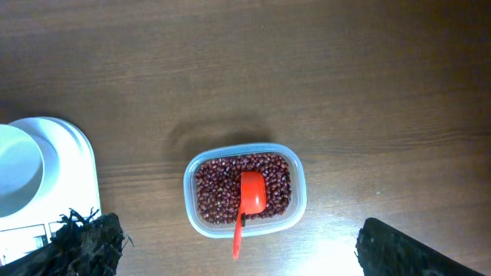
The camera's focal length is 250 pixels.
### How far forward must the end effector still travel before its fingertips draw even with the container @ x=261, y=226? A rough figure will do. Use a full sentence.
To be level with the container @ x=261, y=226, the gripper must still advance 181 millimeters.

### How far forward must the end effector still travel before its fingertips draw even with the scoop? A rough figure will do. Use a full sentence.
To be level with the scoop, the gripper must still advance 206 millimeters.

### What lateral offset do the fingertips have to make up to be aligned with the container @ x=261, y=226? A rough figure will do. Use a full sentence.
Centering the tool tip on the container @ x=261, y=226 calls for a sideways translation of 24 millimeters right.

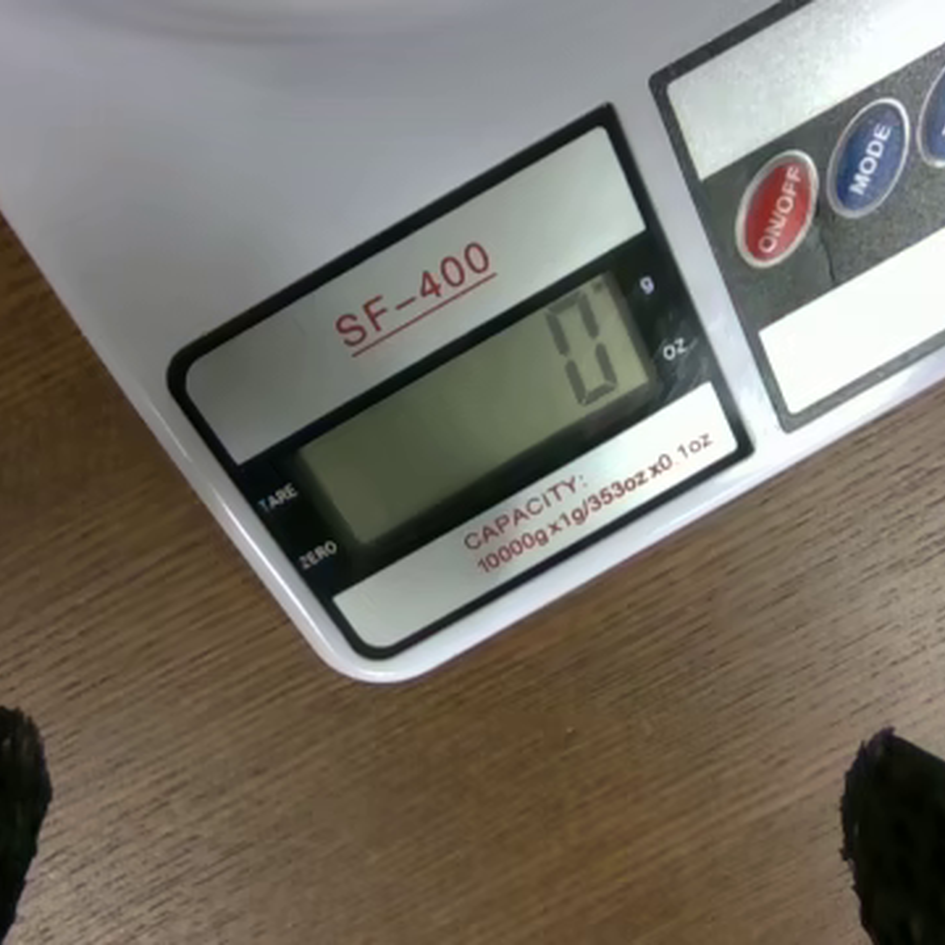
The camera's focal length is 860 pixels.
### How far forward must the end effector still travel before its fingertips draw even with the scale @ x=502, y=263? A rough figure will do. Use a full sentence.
To be level with the scale, the gripper must still advance 45 millimeters.

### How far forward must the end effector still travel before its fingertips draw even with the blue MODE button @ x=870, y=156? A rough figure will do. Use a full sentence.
To be level with the blue MODE button @ x=870, y=156, the gripper must still advance 55 millimeters.

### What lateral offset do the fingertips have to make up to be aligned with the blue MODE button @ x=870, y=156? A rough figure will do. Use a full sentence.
Centering the tool tip on the blue MODE button @ x=870, y=156 calls for a sideways translation of 58 millimeters right.

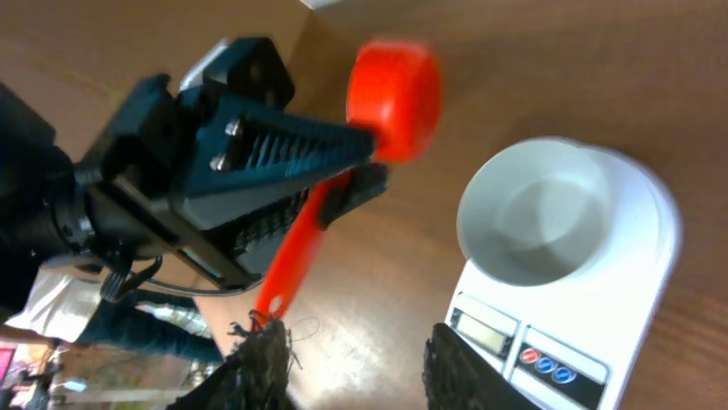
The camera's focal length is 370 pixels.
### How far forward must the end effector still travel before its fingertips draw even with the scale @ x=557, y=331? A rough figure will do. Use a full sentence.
To be level with the scale, the gripper must still advance 158 millimeters.

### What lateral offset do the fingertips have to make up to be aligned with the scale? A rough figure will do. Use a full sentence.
Centering the tool tip on the scale calls for a sideways translation of 160 millimeters right.

